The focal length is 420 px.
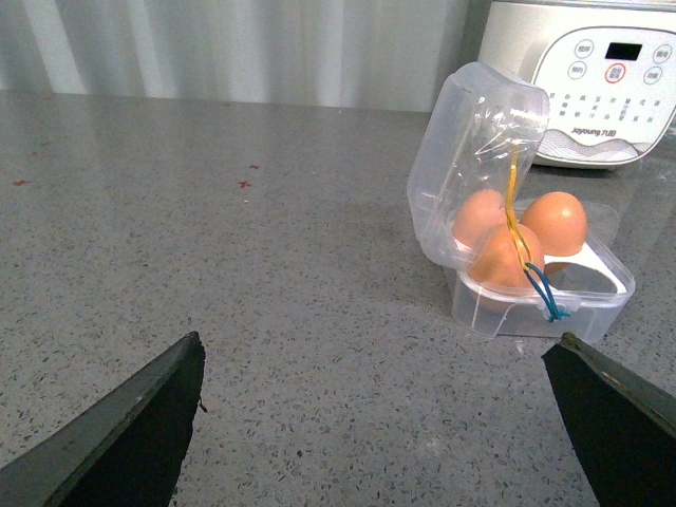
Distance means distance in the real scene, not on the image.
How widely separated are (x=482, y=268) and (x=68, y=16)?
76.5 cm

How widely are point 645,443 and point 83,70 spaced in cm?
86.5

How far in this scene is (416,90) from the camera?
2.341ft

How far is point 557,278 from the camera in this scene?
275 millimetres

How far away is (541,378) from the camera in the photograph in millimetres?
225

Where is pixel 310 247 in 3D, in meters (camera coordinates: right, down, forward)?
(-0.021, -0.010, 0.328)

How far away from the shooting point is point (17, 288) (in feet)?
0.877

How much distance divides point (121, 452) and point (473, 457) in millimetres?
160

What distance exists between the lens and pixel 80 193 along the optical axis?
0.387 metres

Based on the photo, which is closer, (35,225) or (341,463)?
(341,463)

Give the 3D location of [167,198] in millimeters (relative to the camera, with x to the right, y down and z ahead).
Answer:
(-158, -58, 390)

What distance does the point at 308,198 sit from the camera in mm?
404

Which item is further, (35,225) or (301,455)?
(35,225)

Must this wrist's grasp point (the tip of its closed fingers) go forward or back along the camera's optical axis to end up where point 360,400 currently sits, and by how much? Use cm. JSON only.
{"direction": "forward", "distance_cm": 10.6}

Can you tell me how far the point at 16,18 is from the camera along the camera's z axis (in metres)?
0.663

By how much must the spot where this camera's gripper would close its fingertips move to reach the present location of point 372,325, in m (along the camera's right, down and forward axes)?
(0.012, 0.018, 0.153)

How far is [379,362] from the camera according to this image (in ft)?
0.752

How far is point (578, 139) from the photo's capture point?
1.512ft

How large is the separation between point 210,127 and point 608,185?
51.4cm

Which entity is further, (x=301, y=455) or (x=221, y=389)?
(x=221, y=389)

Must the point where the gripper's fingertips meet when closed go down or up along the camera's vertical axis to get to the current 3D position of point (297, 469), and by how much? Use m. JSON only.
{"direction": "down", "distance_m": 0.067}

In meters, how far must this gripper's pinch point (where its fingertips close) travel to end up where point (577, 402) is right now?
0.045

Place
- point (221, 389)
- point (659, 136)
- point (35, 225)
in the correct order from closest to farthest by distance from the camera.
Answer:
point (221, 389), point (35, 225), point (659, 136)

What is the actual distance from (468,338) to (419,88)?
57.6 centimetres

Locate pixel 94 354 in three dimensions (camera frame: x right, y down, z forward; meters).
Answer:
(-0.130, 0.051, 0.224)

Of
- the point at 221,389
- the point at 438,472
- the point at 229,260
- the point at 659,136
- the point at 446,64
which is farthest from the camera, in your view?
the point at 446,64

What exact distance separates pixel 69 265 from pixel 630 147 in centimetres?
55.4
